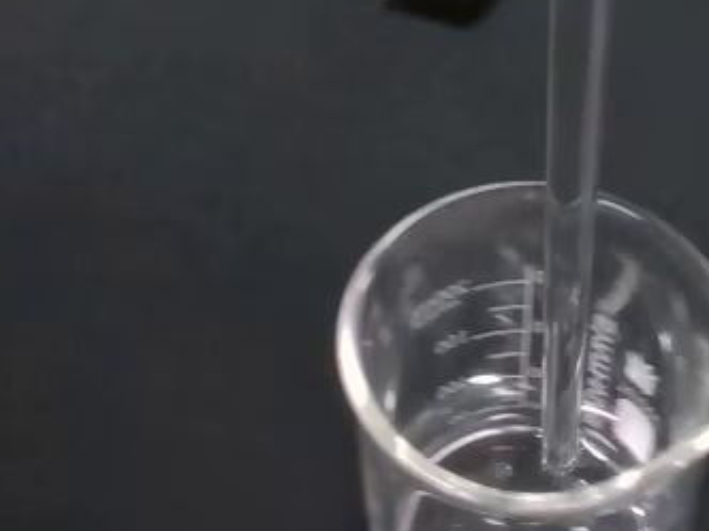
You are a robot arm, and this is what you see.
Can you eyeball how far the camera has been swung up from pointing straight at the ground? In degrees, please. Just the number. 38
